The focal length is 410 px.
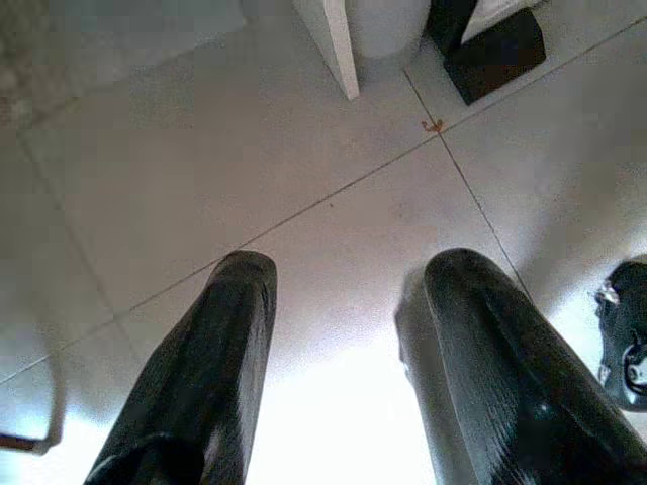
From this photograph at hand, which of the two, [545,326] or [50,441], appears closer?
[545,326]

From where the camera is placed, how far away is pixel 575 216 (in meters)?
0.580

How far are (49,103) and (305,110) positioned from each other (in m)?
0.406

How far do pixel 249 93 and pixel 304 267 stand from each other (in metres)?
0.277

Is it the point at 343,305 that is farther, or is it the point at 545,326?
the point at 343,305

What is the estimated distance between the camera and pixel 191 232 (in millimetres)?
632

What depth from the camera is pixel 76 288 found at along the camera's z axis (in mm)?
644

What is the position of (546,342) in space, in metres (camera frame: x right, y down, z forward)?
(0.034, 0.016, 0.064)

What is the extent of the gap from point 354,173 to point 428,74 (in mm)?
182

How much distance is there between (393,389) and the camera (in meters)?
0.604

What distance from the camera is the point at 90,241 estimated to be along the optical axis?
0.641m

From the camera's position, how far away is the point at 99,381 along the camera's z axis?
2.107 feet

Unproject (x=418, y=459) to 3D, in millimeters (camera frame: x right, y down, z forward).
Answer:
(135, 319, 598)

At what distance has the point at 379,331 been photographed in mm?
609

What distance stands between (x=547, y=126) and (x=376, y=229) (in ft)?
0.944

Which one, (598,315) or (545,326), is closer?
(545,326)

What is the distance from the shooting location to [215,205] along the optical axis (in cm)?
63.0

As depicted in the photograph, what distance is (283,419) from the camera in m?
0.623

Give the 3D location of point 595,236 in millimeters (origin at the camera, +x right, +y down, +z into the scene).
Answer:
(381, -7, 575)

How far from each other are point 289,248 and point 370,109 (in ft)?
0.790

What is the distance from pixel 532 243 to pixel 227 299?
606 millimetres
